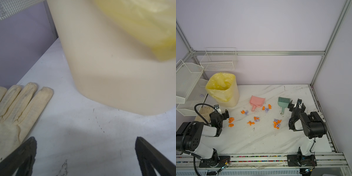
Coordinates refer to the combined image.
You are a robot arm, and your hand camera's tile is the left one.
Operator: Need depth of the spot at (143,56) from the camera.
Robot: 8.5 centimetres.
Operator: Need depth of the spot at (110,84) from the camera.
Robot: 13.0 centimetres.
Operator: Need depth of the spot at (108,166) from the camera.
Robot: 12.9 centimetres.
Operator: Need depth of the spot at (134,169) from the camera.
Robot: 12.5 centimetres.
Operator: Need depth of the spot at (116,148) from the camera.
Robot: 14.0 centimetres.
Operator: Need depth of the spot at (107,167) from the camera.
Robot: 12.8 centimetres.
